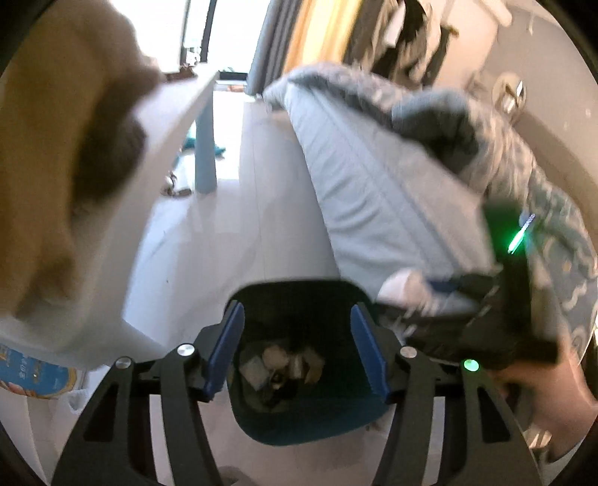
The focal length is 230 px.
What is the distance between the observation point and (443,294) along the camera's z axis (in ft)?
0.65

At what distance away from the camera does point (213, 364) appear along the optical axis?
71 mm

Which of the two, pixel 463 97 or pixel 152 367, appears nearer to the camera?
pixel 152 367

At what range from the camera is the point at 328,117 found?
0.57 m

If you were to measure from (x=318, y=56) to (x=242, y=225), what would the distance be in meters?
1.52

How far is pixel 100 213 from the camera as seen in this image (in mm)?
116

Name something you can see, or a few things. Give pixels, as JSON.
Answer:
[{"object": "dark blue trash bin", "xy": [299, 423]}]

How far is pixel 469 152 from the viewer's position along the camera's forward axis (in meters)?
0.29

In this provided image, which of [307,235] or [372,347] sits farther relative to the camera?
[307,235]

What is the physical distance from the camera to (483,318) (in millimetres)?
116

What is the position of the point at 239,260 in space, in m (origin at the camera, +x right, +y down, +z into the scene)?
(-0.167, 0.037, 0.653)

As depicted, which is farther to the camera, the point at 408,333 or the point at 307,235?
the point at 307,235

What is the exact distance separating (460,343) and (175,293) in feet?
2.01

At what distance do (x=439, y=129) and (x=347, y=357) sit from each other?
452 millimetres

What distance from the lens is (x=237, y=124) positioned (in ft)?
3.85

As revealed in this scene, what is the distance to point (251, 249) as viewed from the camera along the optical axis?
2.251 ft

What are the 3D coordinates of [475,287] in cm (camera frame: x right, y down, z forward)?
(16.3, 3.6, 16.0)

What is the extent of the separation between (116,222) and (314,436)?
297 mm
